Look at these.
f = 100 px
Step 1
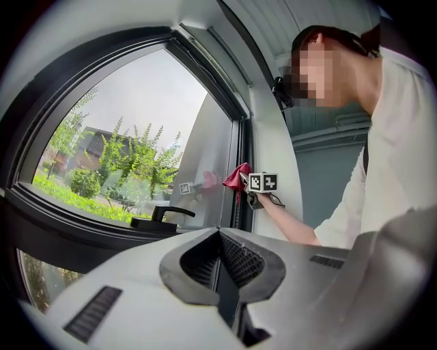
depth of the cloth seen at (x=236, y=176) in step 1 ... 19.0in
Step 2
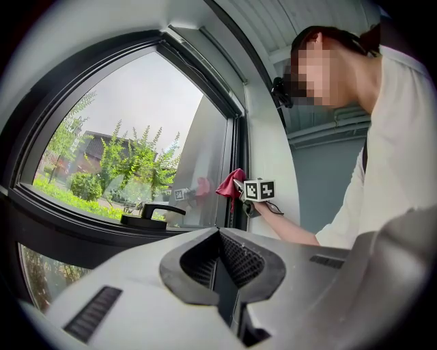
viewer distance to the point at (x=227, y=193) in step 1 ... 20.3in
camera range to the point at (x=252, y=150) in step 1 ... 23.1in
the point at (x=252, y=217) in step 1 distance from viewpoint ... 17.9in
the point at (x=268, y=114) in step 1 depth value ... 25.1in
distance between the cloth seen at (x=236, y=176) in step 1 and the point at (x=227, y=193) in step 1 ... 3.9in
